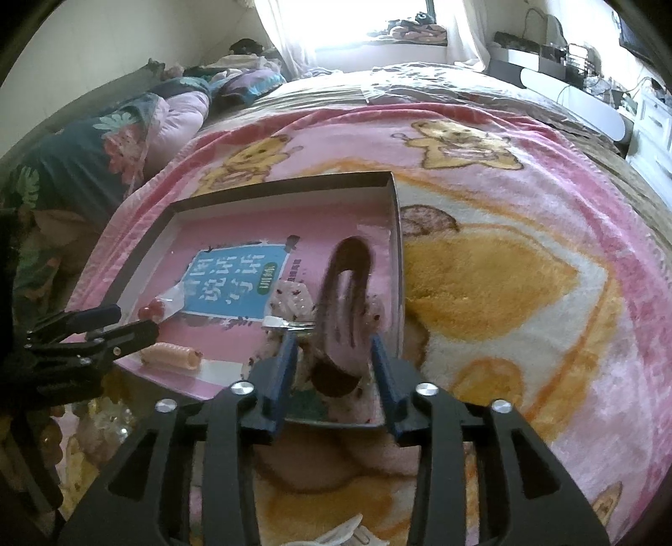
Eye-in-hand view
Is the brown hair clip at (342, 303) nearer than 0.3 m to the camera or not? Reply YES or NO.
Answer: YES.
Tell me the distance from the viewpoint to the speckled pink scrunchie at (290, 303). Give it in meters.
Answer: 0.168 m.
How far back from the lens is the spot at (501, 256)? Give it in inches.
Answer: 7.6 in.
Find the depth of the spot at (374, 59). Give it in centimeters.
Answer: 181.1 cm.
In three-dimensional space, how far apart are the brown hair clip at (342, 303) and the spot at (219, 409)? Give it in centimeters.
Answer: 9.8 cm.
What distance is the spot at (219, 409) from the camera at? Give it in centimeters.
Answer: 6.2 cm.
